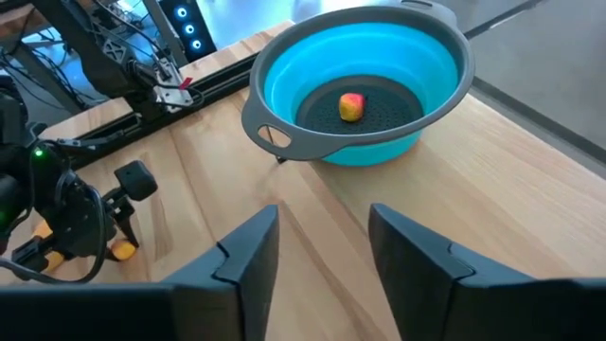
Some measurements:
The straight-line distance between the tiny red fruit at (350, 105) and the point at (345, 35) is 9 cm.
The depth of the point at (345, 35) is 36 cm.
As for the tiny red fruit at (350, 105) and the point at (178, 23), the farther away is the point at (178, 23).
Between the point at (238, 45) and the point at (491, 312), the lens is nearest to the point at (491, 312).
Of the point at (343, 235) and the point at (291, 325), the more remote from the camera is the point at (343, 235).
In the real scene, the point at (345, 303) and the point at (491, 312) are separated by 36 cm, point to point.
